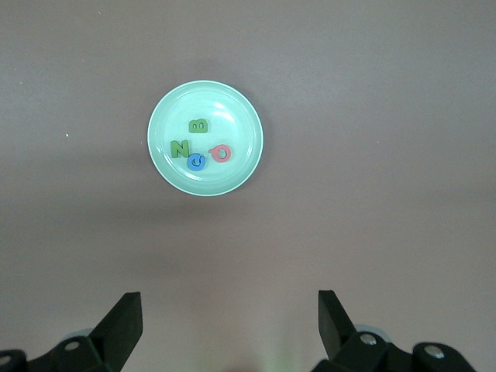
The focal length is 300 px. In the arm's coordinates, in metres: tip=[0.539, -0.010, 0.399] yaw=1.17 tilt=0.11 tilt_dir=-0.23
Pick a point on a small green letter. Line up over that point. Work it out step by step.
Small green letter: pixel (178, 149)
Spot straight below the gripper: (237, 172)
Offset right in the picture ≈ -0.104 m
Offset up in the picture ≈ 0.043 m
Picture right, in the arm's axes = (cos(yaw), sin(yaw)) = (cos(1.17), sin(1.17)) = (0.390, 0.921)
Picture up, in the arm's axes = (-sin(yaw), cos(yaw)) = (-0.921, 0.390)
Move = offset right · picture right + offset up · picture up = -0.104 · (0.390, 0.921) + 0.043 · (-0.921, 0.390) = (-0.080, -0.079) m
New position = tip + move = (0.539, -0.010) + (-0.080, -0.079) = (0.459, -0.089) m
Distance to move = √((-0.080)² + (-0.079)²) = 0.112 m
Lined up before the move (within 0.02 m)? 0.112 ≥ 0.02, so no
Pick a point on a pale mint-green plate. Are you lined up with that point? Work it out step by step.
Pale mint-green plate: pixel (205, 135)
Spot straight below the gripper: (237, 172)
Offset right in the picture ≈ -0.055 m
Offset up in the picture ≈ 0.067 m
Picture right, in the arm's axes = (cos(yaw), sin(yaw)) = (cos(1.17), sin(1.17)) = (0.390, 0.921)
Picture up, in the arm's axes = (-sin(yaw), cos(yaw)) = (-0.921, 0.390)
Move = offset right · picture right + offset up · picture up = -0.055 · (0.390, 0.921) + 0.067 · (-0.921, 0.390) = (-0.083, -0.025) m
New position = tip + move = (0.539, -0.010) + (-0.083, -0.025) = (0.456, -0.035) m
Distance to move = √((-0.083)² + (-0.025)²) = 0.087 m
Lined up (within 0.02 m)? 0.087 ≥ 0.02, so no
